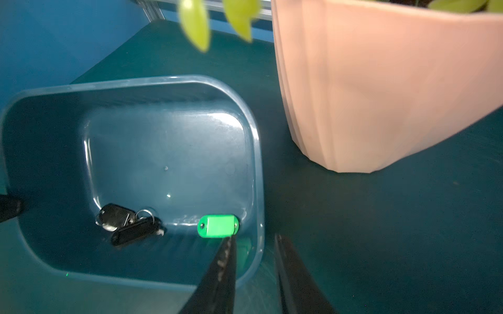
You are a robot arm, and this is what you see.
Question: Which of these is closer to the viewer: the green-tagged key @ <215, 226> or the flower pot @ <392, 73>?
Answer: flower pot

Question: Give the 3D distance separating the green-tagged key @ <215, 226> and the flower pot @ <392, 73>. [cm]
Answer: 19.1

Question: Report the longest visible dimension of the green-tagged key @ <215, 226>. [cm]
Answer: 4.8

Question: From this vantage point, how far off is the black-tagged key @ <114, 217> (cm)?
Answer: 21.2

